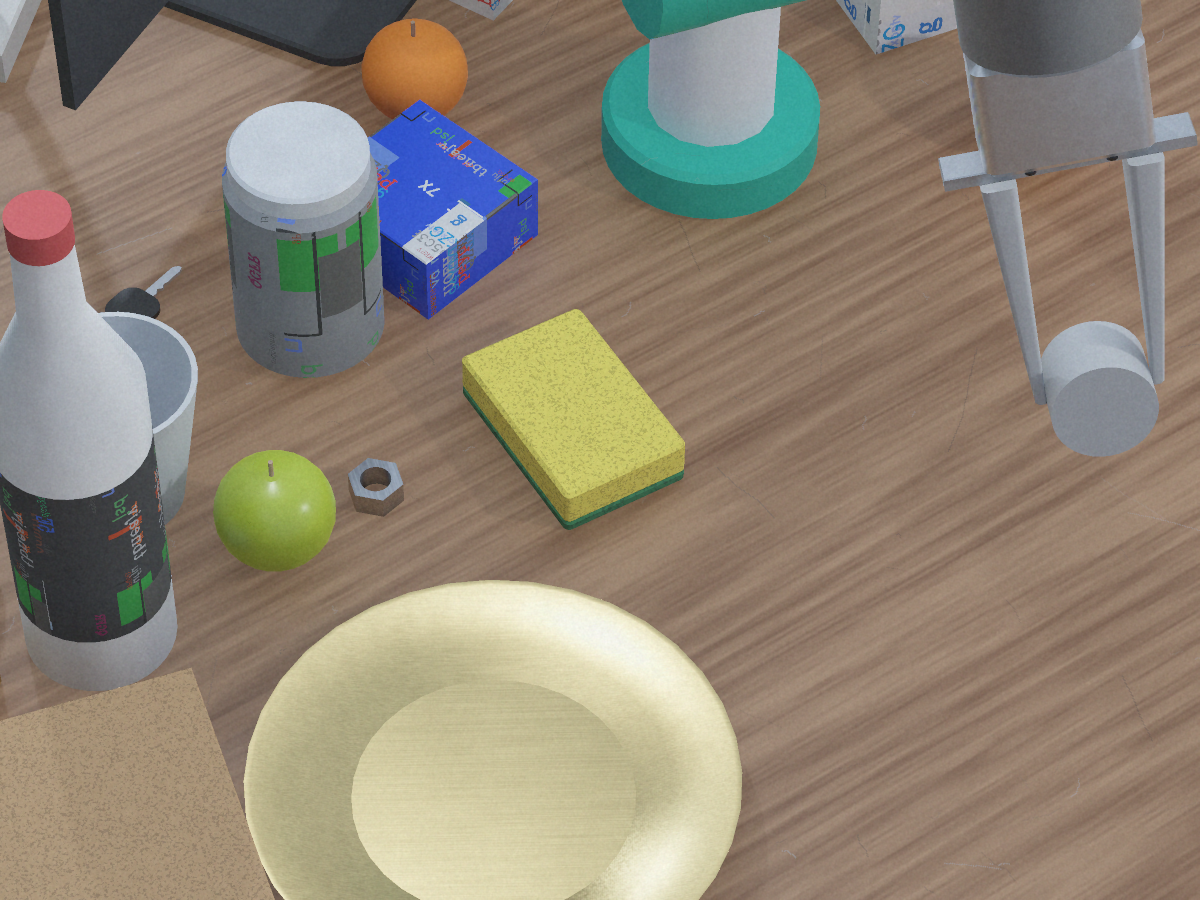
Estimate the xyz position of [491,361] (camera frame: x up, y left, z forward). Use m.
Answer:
(0.046, 0.057, 1.892)

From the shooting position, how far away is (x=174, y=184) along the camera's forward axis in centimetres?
201.1

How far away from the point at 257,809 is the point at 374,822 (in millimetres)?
57

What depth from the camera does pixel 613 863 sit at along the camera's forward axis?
67.75 inches

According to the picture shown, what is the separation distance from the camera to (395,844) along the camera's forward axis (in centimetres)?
172.7

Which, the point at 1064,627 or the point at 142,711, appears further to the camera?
the point at 1064,627

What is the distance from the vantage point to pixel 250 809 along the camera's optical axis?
1720 millimetres

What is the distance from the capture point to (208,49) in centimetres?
208.0

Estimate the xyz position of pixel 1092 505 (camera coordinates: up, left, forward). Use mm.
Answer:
(-29, -255, 1871)

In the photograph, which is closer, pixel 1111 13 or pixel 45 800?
pixel 1111 13

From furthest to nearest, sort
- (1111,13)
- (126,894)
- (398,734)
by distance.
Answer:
(398,734) → (126,894) → (1111,13)

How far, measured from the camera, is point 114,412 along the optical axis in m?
1.649

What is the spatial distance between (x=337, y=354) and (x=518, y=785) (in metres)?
0.281

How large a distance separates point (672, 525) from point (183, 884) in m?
0.357

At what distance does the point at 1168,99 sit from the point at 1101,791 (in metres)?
0.484

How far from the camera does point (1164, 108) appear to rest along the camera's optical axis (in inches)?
81.05

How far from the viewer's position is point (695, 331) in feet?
6.382

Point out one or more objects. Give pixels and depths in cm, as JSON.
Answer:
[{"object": "plate", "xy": [493, 755], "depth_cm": 176.1}, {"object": "bottle", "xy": [78, 470], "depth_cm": 165.8}]
